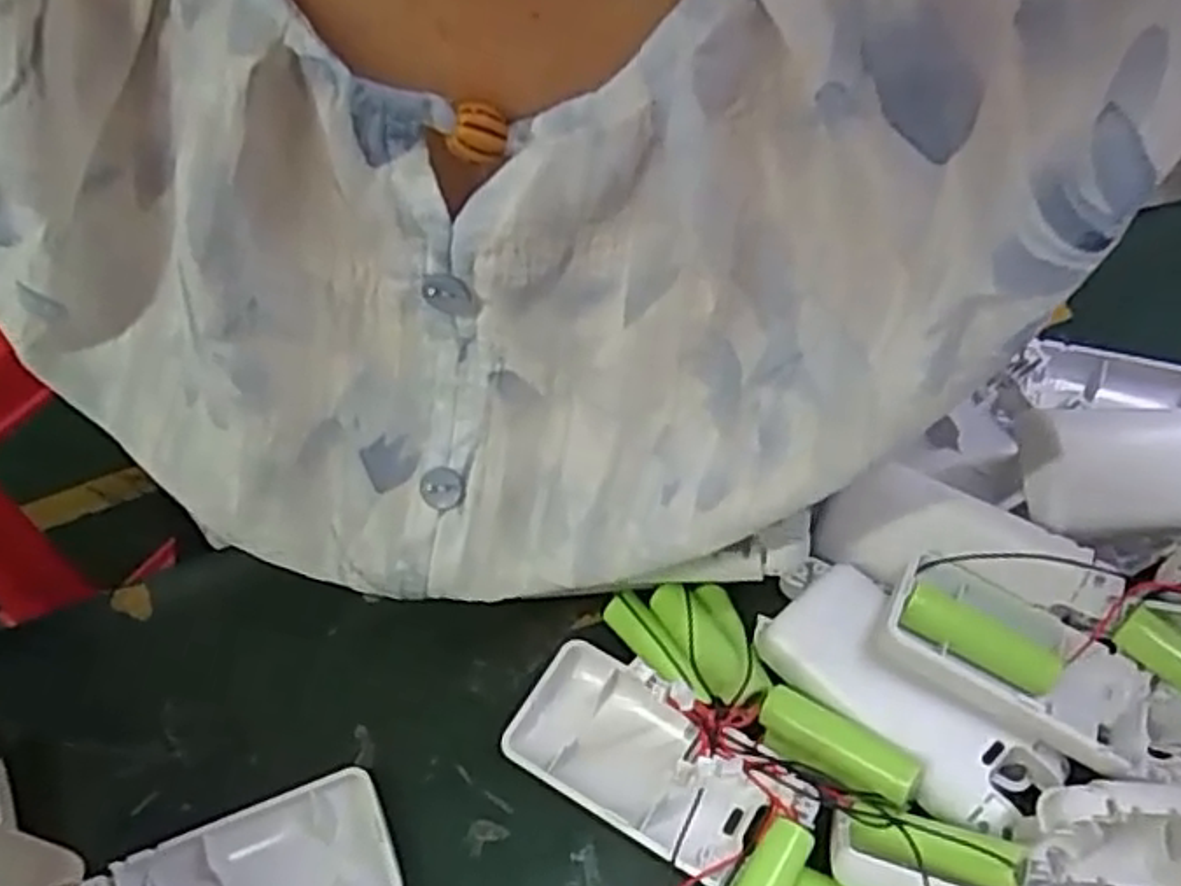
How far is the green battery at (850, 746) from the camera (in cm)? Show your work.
Edges: (759, 709), (916, 788)
Real size ≈ 5.3 cm
Apparent size = sqrt((916 - 759)^2 + (788 - 709)^2) = 176 px
Focal length ≈ 980 px
Distance = focal length * real size / apparent size = 980 * 5.3 / 176 = 29.5 cm
